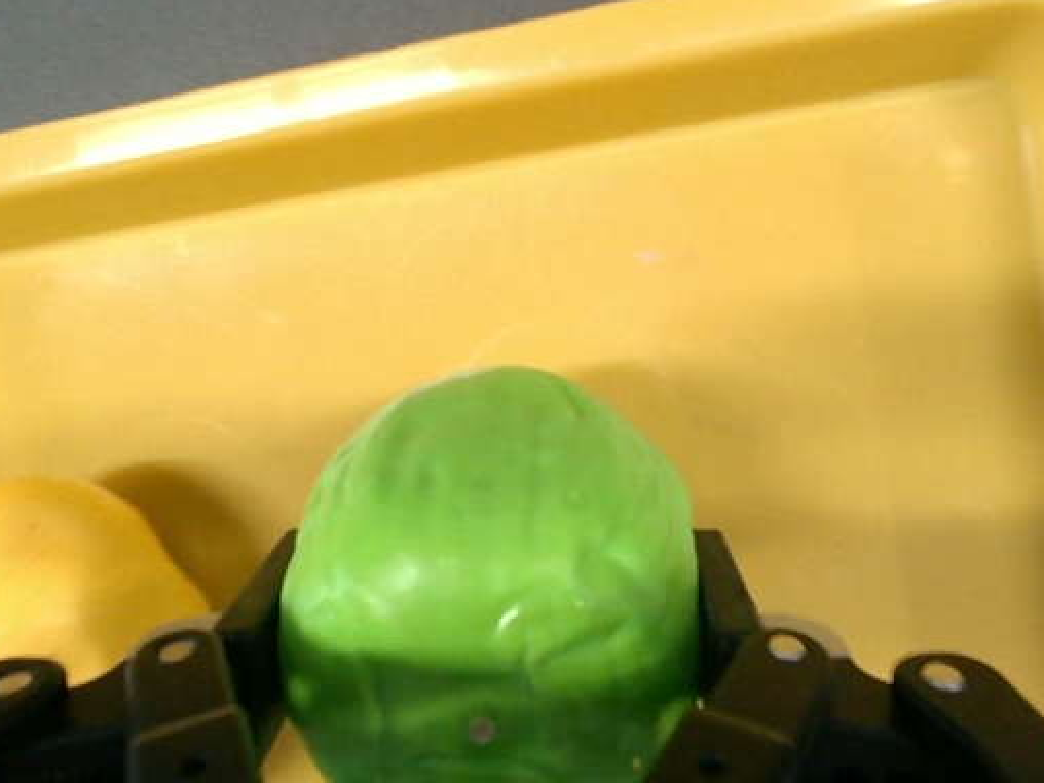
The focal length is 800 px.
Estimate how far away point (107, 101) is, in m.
0.21
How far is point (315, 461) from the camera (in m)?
0.21
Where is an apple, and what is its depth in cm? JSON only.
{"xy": [488, 578], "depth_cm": 11.2}
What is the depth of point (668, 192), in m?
0.19
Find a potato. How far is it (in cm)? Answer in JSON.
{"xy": [11, 590], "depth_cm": 15.3}
